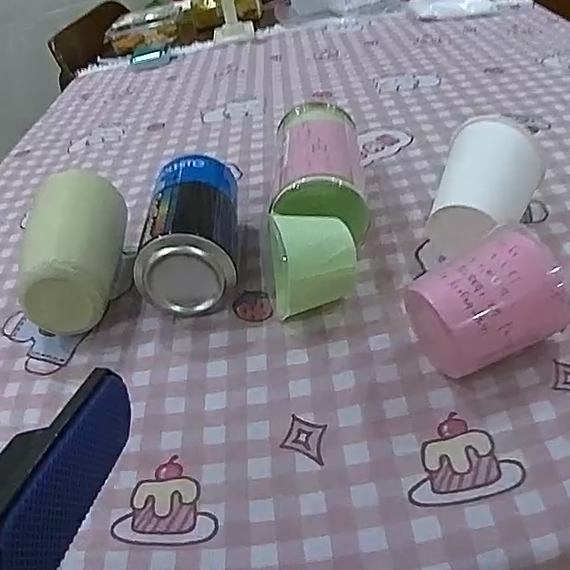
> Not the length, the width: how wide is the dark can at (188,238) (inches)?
roughly 2.4in
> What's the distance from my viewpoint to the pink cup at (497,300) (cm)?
roughly 26.3cm
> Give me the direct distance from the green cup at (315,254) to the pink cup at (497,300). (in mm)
roughly 108mm
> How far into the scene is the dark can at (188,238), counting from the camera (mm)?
roughly 321mm
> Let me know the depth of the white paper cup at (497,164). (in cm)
roughly 35.4cm
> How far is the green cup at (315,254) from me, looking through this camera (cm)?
roughly 31.8cm
